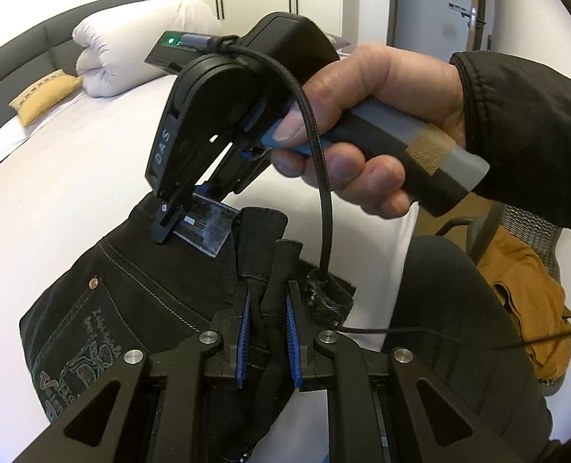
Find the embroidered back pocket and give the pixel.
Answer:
(75,352)

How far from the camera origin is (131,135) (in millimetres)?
458

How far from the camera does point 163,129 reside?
0.117 m

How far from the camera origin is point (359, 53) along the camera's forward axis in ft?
0.325

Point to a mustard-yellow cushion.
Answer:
[45,94]

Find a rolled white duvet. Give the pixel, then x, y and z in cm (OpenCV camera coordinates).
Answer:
(131, 44), at (-59.7, -75.1, 64.6)

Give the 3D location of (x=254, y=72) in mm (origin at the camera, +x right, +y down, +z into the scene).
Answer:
(-15, -81, 109)

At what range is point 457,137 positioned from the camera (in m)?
0.112

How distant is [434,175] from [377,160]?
0.031 m

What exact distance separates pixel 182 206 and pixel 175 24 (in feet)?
3.606

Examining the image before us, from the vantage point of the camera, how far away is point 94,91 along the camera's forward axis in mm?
761

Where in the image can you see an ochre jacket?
(527,296)

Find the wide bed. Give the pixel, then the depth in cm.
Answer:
(75,160), 41.2 cm

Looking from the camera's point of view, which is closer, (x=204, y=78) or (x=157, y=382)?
(x=157, y=382)

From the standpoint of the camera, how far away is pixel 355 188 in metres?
0.125

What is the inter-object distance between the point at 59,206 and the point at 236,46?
1.446ft

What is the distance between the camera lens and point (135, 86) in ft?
2.519

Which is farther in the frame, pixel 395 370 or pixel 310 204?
pixel 310 204

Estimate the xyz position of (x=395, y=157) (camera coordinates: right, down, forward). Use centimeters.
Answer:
(5.5, -3.7, 11.3)

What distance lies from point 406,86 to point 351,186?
6.2 cm

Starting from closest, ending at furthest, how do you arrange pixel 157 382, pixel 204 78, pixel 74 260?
1. pixel 157 382
2. pixel 204 78
3. pixel 74 260

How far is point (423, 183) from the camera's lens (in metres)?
0.112
